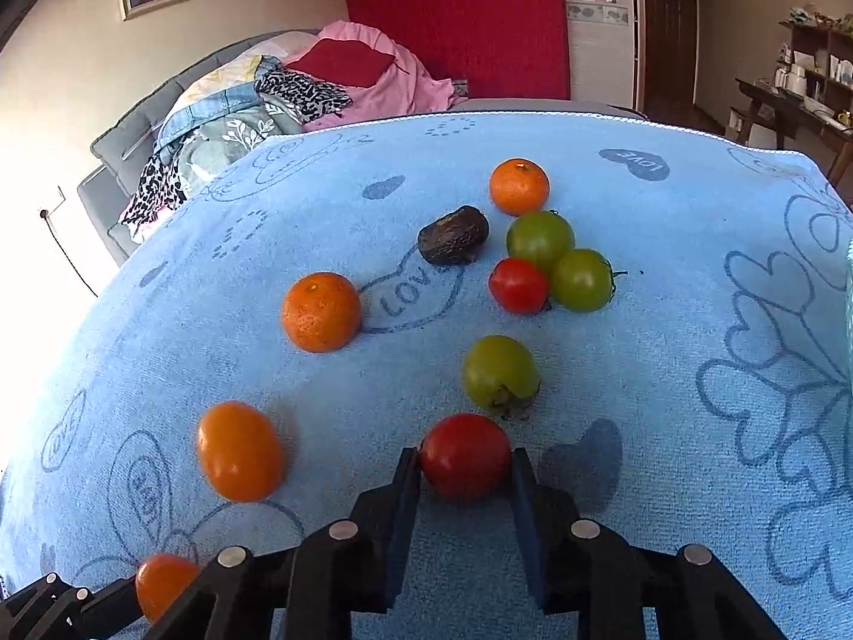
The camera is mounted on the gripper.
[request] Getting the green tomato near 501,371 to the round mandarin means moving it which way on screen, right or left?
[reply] left
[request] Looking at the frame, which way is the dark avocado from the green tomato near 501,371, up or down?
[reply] up
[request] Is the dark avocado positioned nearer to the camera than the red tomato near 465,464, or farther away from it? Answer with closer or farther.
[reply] farther
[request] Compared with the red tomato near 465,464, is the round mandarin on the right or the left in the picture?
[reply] left
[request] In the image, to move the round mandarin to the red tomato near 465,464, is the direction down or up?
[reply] down
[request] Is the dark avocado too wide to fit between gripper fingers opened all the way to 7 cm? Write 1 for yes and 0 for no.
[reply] 0
